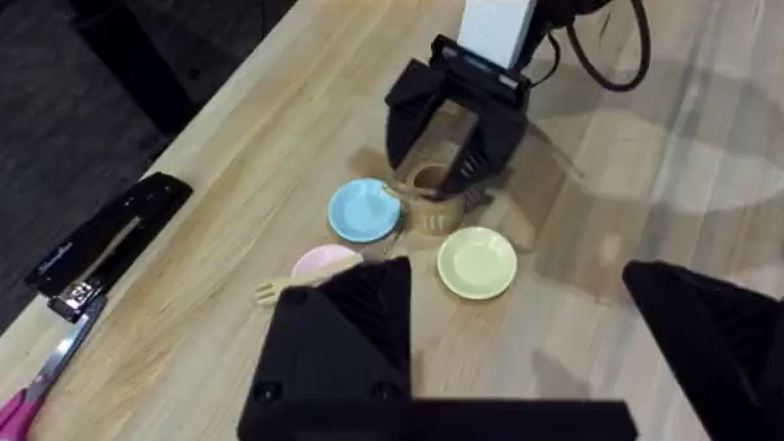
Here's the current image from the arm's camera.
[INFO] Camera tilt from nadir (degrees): 29
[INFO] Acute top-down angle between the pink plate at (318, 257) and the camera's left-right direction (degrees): 20
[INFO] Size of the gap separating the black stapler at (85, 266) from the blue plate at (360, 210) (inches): 6.5
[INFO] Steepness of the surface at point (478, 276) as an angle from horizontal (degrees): 4
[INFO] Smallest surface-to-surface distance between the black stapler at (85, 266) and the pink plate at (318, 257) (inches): 6.3
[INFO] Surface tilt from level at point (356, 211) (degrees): 3
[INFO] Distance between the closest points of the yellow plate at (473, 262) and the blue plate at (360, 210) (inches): 2.2
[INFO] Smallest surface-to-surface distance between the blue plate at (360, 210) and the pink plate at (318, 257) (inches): 0.4
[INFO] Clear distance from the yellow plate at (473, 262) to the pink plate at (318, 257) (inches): 3.4
